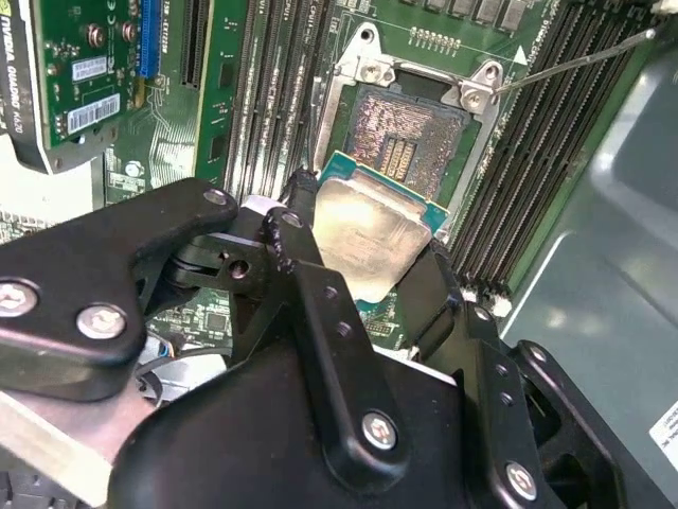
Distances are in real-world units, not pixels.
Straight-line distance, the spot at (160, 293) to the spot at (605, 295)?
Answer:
173 mm
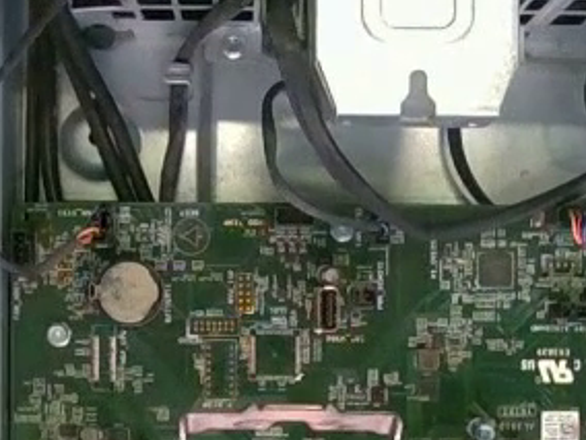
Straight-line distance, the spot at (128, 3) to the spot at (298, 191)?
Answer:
82 mm
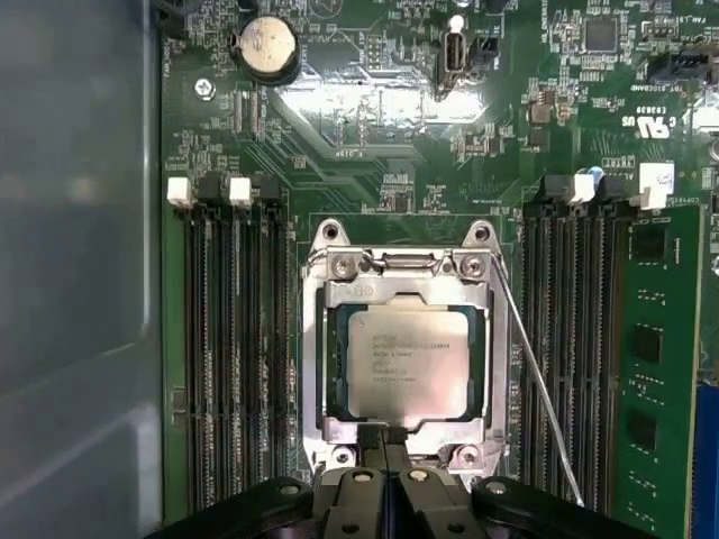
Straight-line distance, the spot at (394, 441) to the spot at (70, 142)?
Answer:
131 mm
